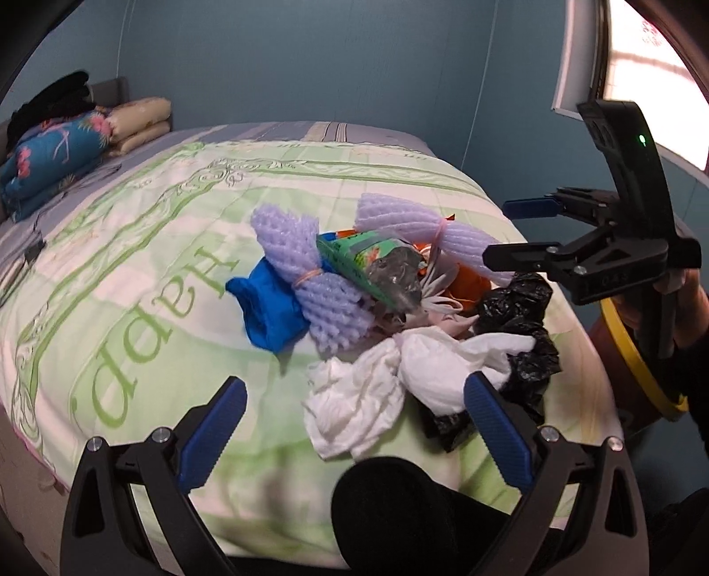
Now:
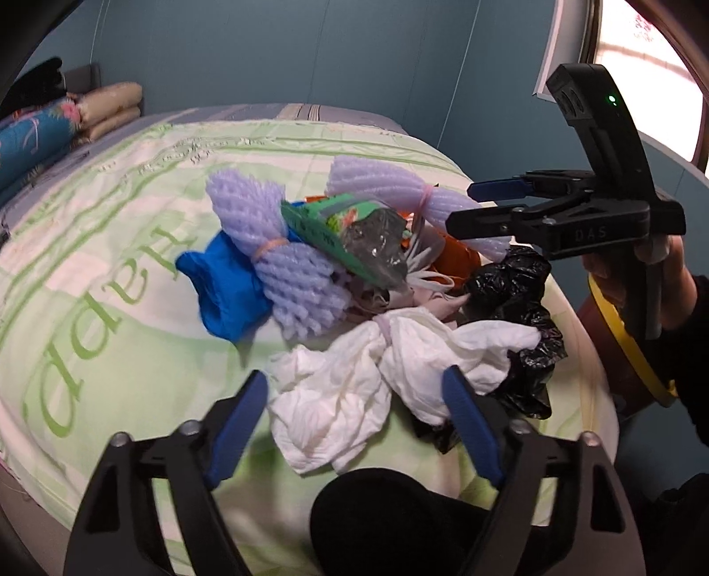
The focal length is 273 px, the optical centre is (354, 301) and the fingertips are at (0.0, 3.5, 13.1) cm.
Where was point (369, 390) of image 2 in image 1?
[383, 392]
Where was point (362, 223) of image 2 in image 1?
[384, 258]
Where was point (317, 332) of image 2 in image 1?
[346, 347]
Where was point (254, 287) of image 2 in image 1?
[294, 308]
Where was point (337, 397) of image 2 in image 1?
[357, 397]
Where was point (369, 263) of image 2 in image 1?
[390, 290]
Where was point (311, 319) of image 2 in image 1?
[341, 336]
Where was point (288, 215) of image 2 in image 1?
[322, 248]
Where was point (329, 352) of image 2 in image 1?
[356, 363]
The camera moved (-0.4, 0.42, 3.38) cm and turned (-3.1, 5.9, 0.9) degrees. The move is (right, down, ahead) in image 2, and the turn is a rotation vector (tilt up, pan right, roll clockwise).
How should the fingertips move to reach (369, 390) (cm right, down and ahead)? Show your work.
Same point in image 1: (383, 392)
Lens distortion: too large to triangulate
Estimated depth ≈ 11.7 cm
Right of the camera = (x - centre x) × depth / focal length = (369 - 354) × 11.7 / 273 = 0.6 cm
Down from the camera = (y - centre y) × depth / focal length = (390 - 301) × 11.7 / 273 = 3.8 cm
Offset = (right, down, depth) - fingertips = (0.6, 3.8, 11.7) - (0.0, 3.5, 13.1) = (0.6, 0.3, -1.4) cm
Between the fingers? yes
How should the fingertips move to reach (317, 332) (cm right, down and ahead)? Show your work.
Same point in image 1: (346, 347)
Lens distortion: small
Without the rotation = (346, 347) rotated by (3.1, -5.9, -0.9) degrees = (318, 333)
Shift in x = 318 - 317 = 1 px, too small to triangulate
Estimated depth ≈ 14.2 cm
Right of the camera = (x - centre x) × depth / focal length = (317 - 354) × 14.2 / 273 = -1.9 cm
Down from the camera = (y - centre y) × depth / focal length = (332 - 301) × 14.2 / 273 = 1.6 cm
Offset = (right, down, depth) - fingertips = (-1.9, 1.6, 14.2) - (0.0, 3.5, 13.1) = (-1.9, -1.9, 1.1) cm
Between the fingers? no
